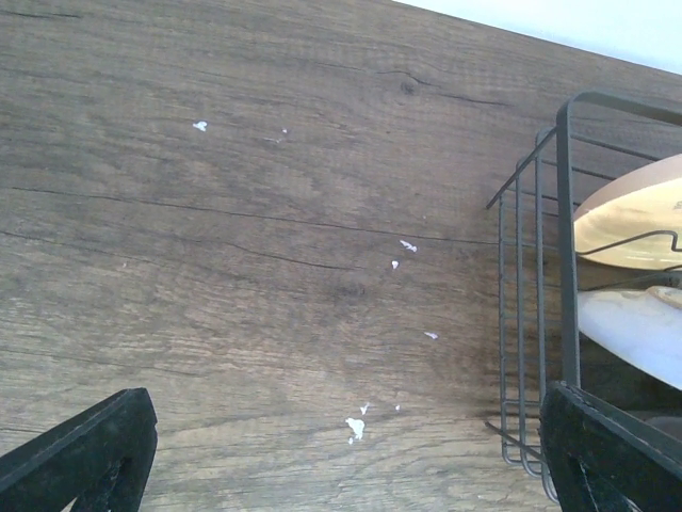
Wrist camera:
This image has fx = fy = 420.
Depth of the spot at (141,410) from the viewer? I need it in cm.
The camera is separated from the spot at (141,410) by 8.9 cm.
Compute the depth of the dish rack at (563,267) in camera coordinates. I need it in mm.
The camera sees the dish rack at (563,267) at a depth of 229 mm.
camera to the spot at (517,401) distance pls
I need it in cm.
Seen from the camera, the spot at (517,401) lies at a depth of 31.4 cm.
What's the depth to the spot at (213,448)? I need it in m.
In camera coordinates, the spot at (213,448) has a depth of 0.266 m.
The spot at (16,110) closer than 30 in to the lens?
yes
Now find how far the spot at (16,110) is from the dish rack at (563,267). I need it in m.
The distance from the dish rack at (563,267) to the spot at (16,110) is 0.370 m.
